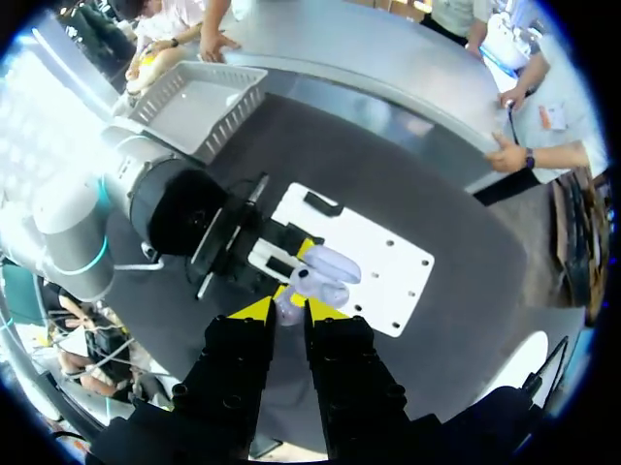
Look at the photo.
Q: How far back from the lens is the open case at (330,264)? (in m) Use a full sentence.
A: Judging by eye, the open case at (330,264) is 0.14 m from the camera.
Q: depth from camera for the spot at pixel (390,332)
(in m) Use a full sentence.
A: The scene depth at the spot at pixel (390,332) is 0.29 m.
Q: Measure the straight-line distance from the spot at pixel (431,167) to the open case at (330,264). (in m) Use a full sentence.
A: The open case at (330,264) lies at a distance from the spot at pixel (431,167) of about 0.36 m.
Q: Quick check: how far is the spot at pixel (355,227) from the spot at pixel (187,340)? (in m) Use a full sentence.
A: Going straight from the spot at pixel (355,227) to the spot at pixel (187,340) covers 0.38 m.
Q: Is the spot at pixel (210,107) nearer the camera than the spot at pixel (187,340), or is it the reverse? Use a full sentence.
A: Of the spot at pixel (210,107) and the spot at pixel (187,340), nearest the camera position is the spot at pixel (187,340).
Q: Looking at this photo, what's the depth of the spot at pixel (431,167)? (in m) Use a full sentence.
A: Judging by eye, the spot at pixel (431,167) is 0.35 m from the camera.
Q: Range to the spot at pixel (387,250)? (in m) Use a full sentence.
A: The distance between the lens and the spot at pixel (387,250) is 0.32 m.
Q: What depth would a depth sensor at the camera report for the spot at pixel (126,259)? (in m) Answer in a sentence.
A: The camera's distance to the spot at pixel (126,259) comes out to 0.35 m.
